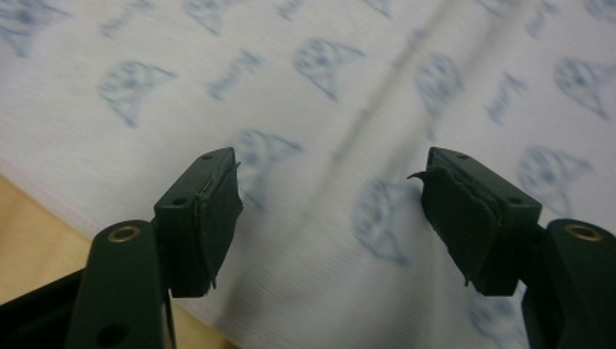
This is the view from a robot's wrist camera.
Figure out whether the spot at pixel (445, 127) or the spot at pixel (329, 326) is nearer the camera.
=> spot at pixel (329, 326)
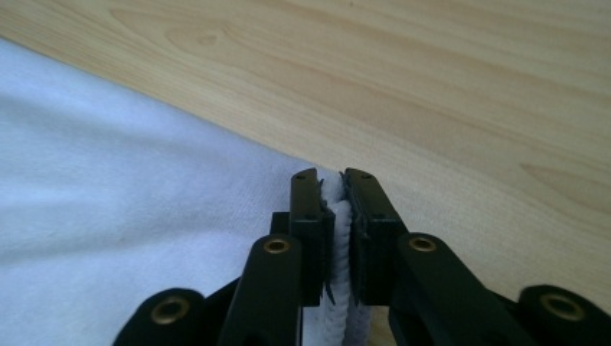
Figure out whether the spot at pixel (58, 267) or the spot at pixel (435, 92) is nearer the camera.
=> spot at pixel (58, 267)
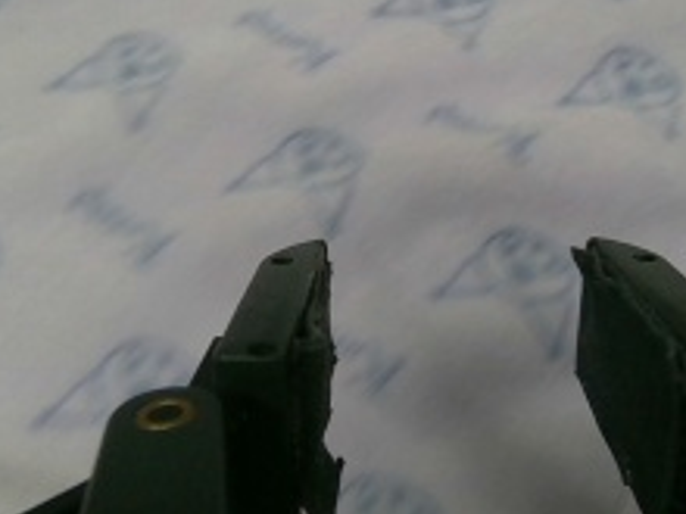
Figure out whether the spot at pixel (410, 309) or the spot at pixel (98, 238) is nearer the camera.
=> spot at pixel (410, 309)
